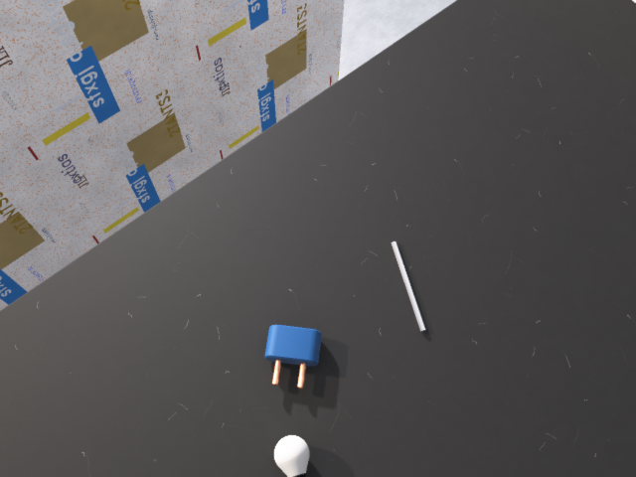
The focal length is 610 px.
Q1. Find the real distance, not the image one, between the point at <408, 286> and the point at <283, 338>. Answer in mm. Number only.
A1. 111

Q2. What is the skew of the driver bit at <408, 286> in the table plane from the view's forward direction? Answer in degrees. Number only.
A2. 16

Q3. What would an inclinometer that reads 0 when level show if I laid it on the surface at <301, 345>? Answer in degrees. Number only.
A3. 0

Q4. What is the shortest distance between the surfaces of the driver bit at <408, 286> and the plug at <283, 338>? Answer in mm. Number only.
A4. 77

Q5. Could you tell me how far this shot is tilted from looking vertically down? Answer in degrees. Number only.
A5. 25

